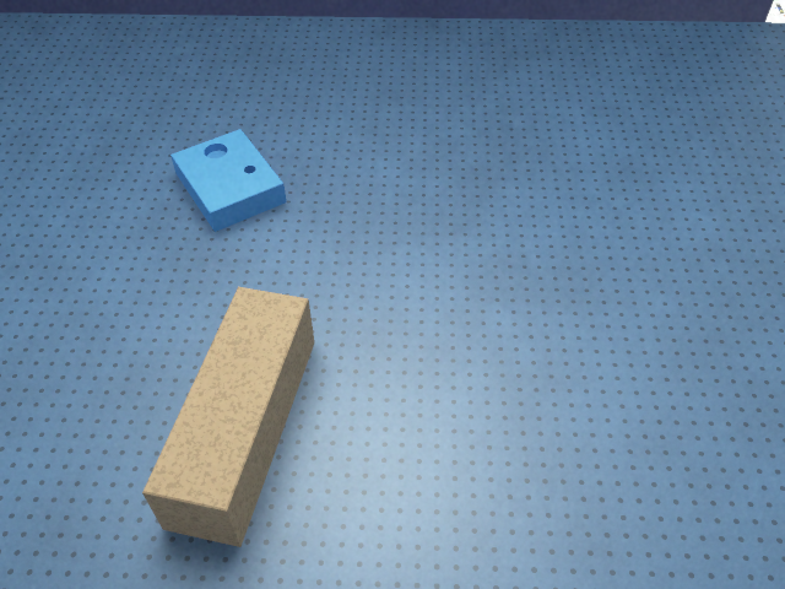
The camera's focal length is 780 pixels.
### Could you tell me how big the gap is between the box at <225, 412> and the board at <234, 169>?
9.4 cm

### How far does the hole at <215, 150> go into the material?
0.7 cm

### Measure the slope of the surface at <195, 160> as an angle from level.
0 degrees

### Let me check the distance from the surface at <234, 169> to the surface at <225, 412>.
22.1 cm

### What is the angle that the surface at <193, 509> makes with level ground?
89 degrees

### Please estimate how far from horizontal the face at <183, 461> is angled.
0 degrees

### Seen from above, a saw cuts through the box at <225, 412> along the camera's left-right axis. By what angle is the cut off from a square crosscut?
13 degrees

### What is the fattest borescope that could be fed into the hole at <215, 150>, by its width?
1.7 cm

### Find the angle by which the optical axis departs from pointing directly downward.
40 degrees

